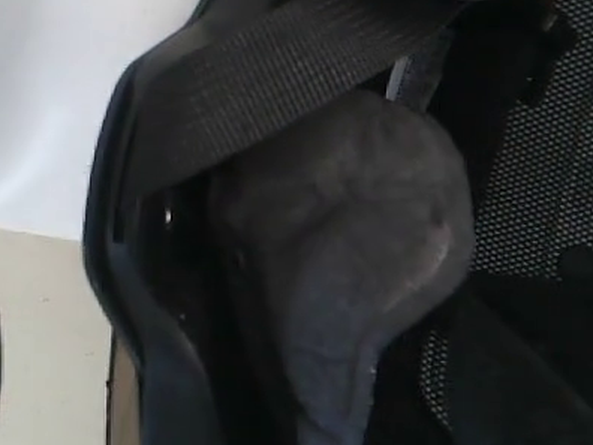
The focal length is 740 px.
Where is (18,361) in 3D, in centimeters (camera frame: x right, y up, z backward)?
(-10.7, -5.4, -28.6)

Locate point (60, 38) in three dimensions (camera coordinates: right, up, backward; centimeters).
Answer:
(-8.7, 6.8, -26.2)

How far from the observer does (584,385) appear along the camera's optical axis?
0.094 m

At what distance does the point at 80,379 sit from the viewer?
0.283m

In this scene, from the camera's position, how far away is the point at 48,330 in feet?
0.935

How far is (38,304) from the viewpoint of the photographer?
11.25 inches

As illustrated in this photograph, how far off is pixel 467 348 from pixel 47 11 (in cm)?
21.2

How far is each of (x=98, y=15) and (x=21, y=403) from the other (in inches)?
5.93

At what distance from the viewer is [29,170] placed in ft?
0.871

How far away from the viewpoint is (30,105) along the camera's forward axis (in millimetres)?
262

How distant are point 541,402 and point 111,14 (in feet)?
0.702

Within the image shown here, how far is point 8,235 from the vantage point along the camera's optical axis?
0.288 meters

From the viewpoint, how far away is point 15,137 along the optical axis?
0.864 ft

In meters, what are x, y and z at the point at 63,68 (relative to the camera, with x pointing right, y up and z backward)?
(-0.085, 0.056, -0.260)

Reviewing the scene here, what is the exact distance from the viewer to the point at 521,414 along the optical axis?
0.103 meters

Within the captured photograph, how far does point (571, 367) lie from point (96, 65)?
20.6cm
